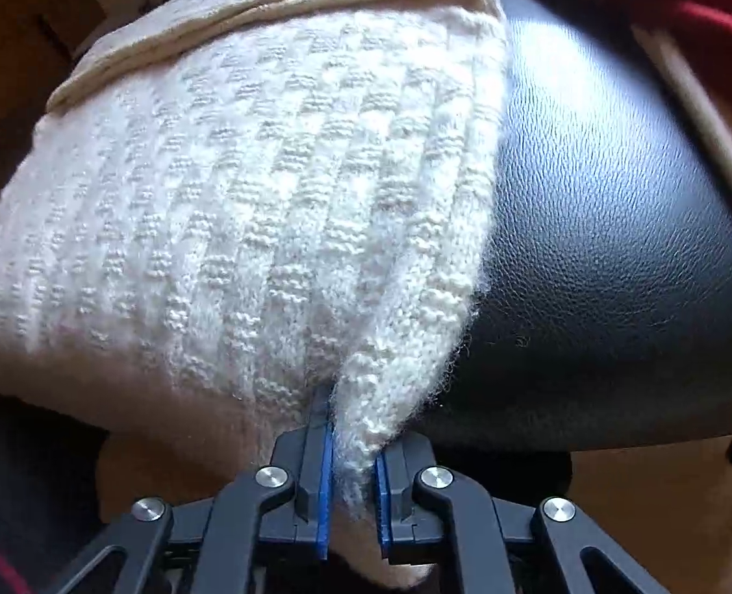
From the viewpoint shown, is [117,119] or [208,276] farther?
[117,119]

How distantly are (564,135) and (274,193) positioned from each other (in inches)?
4.95

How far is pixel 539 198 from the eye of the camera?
0.138 m

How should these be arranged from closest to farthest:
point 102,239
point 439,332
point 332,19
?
point 439,332, point 102,239, point 332,19

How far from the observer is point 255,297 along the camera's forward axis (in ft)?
0.393

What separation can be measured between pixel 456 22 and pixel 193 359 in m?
0.194

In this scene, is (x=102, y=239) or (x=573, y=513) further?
(x=102, y=239)

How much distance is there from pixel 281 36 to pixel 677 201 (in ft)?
0.735

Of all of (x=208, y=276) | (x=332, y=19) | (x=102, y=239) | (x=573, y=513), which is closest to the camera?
(x=573, y=513)

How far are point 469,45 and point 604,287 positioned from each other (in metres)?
0.122

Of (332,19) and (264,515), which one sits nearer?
(264,515)

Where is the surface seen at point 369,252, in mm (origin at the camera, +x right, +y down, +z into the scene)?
(1, -13, 116)

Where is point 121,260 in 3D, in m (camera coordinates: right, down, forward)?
(-0.099, -0.015, 0.140)

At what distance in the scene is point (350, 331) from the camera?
109 millimetres

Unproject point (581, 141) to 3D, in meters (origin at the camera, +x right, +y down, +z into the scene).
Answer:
(0.095, -0.067, 0.146)

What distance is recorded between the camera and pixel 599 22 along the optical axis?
189mm

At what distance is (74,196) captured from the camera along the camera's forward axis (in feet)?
0.588

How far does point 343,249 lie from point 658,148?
151mm

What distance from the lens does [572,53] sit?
6.94 inches

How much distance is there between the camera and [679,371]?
9.9 centimetres

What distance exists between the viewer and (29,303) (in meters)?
0.146

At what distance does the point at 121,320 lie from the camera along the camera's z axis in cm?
13.2

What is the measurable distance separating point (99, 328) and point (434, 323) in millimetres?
128
